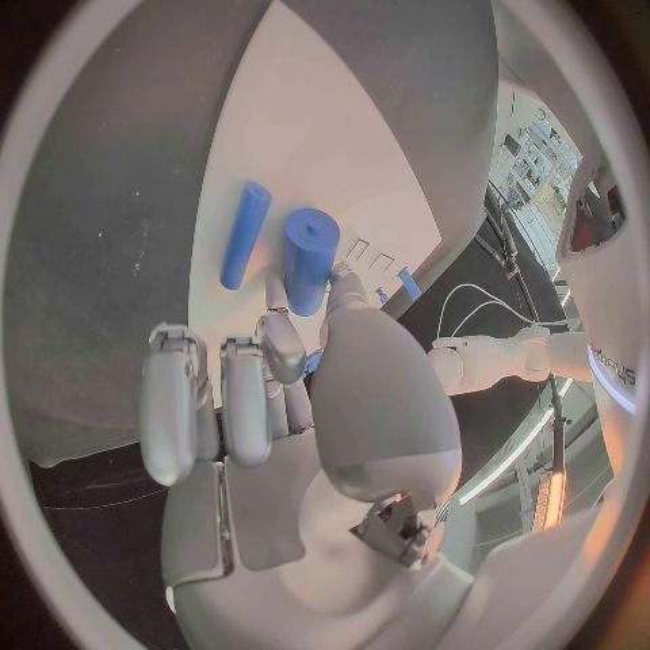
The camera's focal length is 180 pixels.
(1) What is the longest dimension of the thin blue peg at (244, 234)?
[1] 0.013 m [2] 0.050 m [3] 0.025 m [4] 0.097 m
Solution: 2
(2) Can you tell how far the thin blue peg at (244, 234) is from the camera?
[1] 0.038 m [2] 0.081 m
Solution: 2
